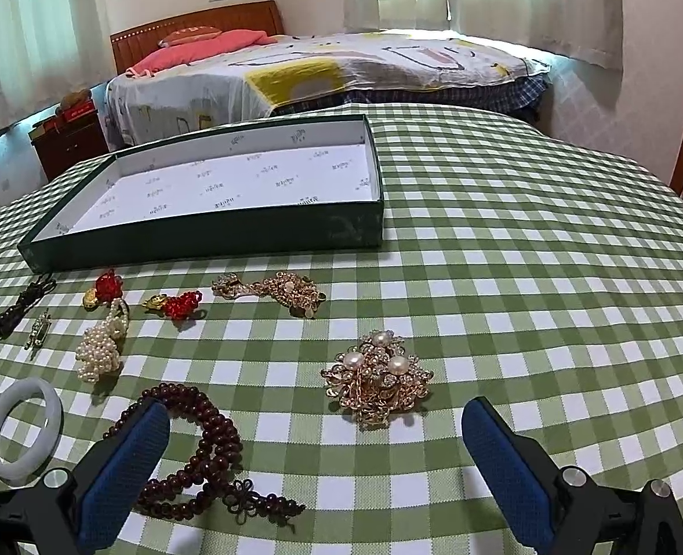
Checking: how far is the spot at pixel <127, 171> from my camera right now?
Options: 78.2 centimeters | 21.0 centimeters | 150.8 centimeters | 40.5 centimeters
40.5 centimeters
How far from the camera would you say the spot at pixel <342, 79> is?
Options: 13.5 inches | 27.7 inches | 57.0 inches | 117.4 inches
27.7 inches
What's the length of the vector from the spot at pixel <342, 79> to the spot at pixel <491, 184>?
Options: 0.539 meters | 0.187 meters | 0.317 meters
0.539 meters
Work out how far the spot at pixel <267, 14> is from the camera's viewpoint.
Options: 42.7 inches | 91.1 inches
91.1 inches
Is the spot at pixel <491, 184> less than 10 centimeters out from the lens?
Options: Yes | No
No
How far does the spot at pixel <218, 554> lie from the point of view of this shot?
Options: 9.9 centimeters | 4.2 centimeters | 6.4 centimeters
9.9 centimeters
